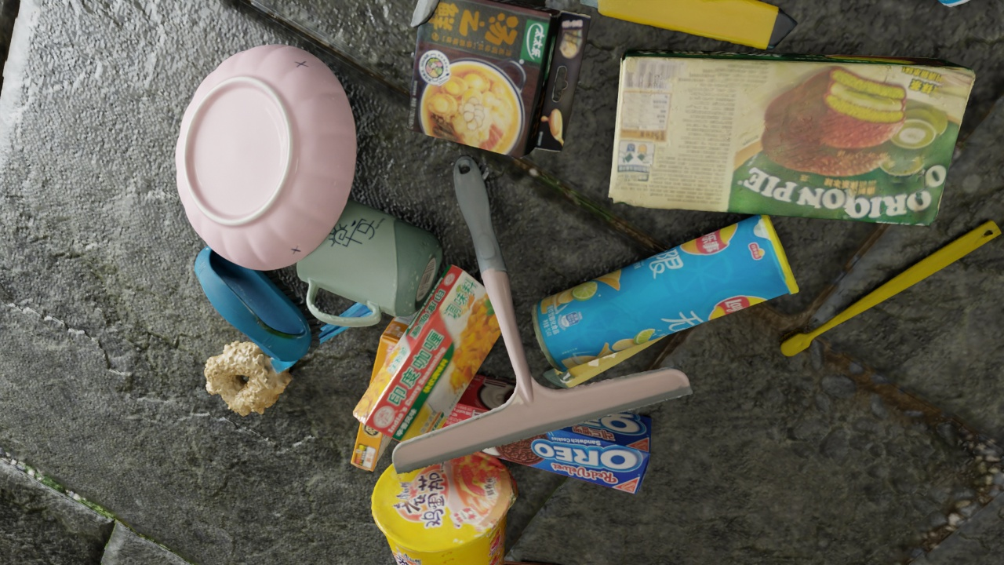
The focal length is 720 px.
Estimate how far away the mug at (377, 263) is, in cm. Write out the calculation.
Edge pixels: (296, 263), (441, 263)
Real size across the view ≈ 12.7 cm
Size in pixels = 441 − 296 = 145 px
Depth = focal length × real size ÷ size in pixels = 720 × 12.7 ÷ 145 = 63.1 cm
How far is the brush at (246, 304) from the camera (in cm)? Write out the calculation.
Edge pixels: (200, 251), (304, 356)
Real size across the view ≈ 13.9 cm
Size in pixels = √((304 − 200)² + (356 − 251)²) = 148 px
Depth = focal length × real size ÷ size in pixels = 720 × 13.9 ÷ 148 = 67.6 cm
